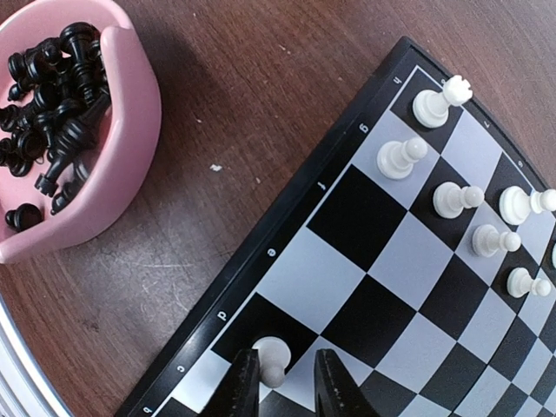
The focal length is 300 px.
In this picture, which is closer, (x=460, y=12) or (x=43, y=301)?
(x=43, y=301)

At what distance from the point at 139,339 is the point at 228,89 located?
127mm

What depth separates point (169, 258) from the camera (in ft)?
0.407

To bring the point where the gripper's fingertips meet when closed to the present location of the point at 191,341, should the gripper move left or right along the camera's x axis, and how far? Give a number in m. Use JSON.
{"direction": "left", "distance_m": 0.038}

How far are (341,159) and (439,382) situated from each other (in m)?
0.118

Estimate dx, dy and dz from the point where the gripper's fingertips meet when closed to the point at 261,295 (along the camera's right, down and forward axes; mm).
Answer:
(-10, -20, 18)

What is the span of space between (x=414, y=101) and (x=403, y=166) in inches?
1.37

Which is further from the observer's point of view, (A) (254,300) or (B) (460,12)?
(B) (460,12)

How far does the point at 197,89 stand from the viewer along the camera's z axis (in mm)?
130

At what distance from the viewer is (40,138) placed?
106 millimetres

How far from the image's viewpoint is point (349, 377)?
71 millimetres

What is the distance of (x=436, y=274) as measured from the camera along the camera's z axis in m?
0.116

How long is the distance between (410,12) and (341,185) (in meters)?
0.128

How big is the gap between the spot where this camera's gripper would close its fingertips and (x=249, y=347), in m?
0.022

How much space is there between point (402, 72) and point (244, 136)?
3.18 inches

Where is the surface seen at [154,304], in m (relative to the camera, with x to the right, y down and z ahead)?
(-0.059, 0.045, 0.122)

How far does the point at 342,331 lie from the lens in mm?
111

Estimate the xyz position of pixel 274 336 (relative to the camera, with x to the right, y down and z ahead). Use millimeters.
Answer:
(-3, 52, 109)

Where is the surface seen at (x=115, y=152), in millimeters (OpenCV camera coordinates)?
(-56, -18, 87)

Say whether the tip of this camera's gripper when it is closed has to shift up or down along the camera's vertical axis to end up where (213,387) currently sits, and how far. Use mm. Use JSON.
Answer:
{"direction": "down", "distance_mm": 22}

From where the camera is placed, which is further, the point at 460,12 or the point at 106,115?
the point at 460,12

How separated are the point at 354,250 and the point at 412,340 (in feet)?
0.167

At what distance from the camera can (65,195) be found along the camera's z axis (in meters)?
0.103

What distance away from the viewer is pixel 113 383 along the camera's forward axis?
117 millimetres

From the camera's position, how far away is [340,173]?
115 mm
